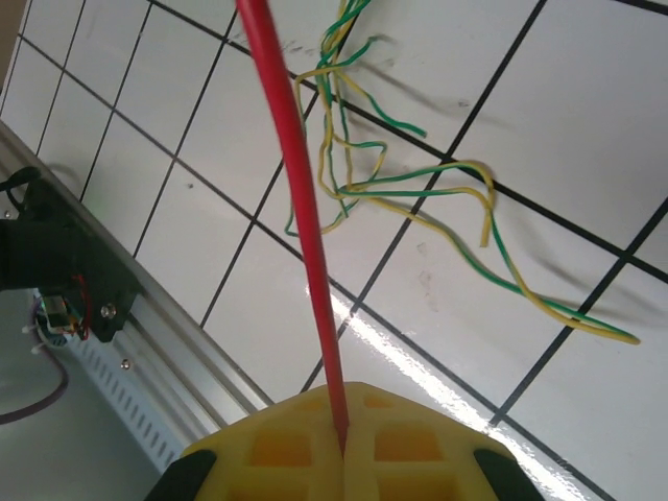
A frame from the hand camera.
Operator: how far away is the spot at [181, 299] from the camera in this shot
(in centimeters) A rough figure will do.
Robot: 33 centimeters.
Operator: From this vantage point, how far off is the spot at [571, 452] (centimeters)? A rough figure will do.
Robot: Roughly 20 centimeters.
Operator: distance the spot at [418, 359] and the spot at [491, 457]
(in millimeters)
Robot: Looks like 182 millimeters.
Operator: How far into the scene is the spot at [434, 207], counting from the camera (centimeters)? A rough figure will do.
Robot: Around 23 centimeters.
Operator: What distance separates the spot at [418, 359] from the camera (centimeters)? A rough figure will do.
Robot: The depth is 24 centimeters.
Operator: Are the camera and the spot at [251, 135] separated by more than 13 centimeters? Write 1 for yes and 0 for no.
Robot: 1
